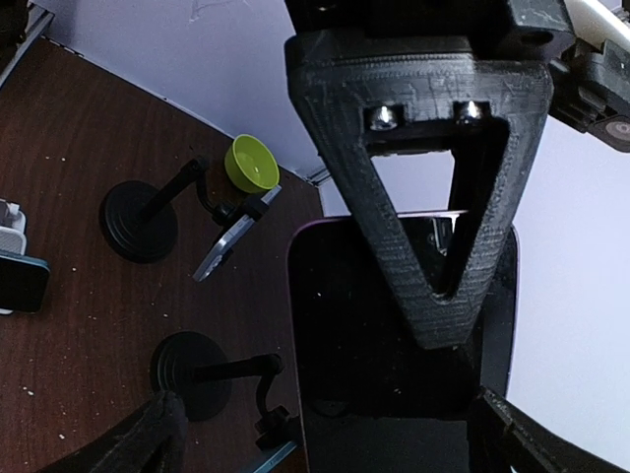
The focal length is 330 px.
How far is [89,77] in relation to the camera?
1.267ft

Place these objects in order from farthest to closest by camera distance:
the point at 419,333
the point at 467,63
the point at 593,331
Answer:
the point at 593,331
the point at 419,333
the point at 467,63

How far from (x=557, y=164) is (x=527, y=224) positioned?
14.4 cm

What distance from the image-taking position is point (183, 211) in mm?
464

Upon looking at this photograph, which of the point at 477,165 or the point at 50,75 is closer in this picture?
the point at 477,165

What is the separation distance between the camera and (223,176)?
57.0cm

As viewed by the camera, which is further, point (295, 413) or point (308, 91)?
point (295, 413)

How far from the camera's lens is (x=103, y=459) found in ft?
0.168

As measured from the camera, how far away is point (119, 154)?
1.311ft

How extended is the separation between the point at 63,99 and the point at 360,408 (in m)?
0.503

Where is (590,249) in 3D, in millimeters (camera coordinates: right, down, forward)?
(489, 28, 467)

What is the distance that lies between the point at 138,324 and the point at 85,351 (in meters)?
0.076

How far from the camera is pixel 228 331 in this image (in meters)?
0.444

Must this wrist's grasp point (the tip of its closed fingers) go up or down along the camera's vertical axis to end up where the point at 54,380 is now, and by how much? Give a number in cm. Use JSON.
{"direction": "down", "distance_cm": 8.7}

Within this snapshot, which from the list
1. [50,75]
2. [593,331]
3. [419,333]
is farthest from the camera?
[593,331]

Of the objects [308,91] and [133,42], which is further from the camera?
[133,42]

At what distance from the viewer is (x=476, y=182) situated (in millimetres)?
81

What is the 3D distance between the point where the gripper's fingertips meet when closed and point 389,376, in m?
0.022

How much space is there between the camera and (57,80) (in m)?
0.337

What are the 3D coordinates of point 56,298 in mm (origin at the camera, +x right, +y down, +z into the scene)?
(-273, 66, 267)

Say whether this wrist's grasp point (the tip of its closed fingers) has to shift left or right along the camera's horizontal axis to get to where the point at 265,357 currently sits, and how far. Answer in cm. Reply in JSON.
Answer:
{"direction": "left", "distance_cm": 5.2}

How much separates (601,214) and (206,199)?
2.150 ft

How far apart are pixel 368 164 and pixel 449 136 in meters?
0.034

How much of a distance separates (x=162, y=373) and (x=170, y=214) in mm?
211

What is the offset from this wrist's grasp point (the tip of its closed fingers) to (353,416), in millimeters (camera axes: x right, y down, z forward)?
(9, 4, 3)

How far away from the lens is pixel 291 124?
715 mm

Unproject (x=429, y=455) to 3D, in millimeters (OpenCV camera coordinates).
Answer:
(38, 77, 94)
